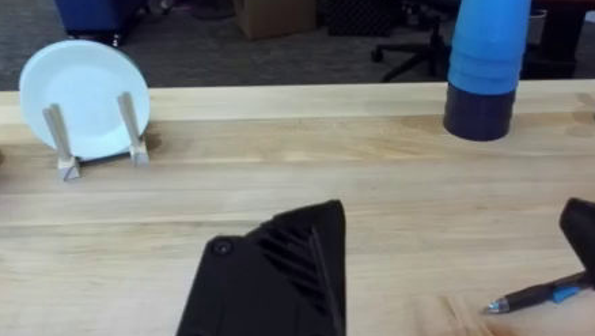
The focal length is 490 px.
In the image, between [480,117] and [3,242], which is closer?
[3,242]

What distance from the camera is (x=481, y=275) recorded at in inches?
14.73

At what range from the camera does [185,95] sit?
2.159 feet

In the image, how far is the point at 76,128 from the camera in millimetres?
520

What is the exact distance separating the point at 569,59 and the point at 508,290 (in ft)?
4.426

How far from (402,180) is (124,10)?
10.699ft

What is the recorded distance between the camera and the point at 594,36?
2883mm

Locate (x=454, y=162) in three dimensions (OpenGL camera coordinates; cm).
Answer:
(16.2, 0.6, -49.9)

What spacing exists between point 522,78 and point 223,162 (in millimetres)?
1275

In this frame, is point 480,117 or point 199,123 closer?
point 480,117

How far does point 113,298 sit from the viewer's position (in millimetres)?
385

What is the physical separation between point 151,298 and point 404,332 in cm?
19.0

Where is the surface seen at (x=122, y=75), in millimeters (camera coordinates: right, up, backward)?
(-171, 91, -510)

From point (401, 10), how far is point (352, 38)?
38.2cm

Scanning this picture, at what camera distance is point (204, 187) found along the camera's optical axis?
0.495 m

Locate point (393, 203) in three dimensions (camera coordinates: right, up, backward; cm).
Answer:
(8.9, -3.3, -45.3)

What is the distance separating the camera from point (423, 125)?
564 mm

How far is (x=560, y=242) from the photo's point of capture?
39.6cm

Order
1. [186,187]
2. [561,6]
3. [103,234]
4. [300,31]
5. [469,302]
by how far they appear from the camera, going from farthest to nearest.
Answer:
[300,31], [561,6], [186,187], [103,234], [469,302]

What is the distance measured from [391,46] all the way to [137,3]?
189.7cm

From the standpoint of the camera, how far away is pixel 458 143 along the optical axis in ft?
1.729

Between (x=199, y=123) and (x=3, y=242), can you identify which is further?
(x=199, y=123)

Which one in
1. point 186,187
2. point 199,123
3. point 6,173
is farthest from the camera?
point 199,123
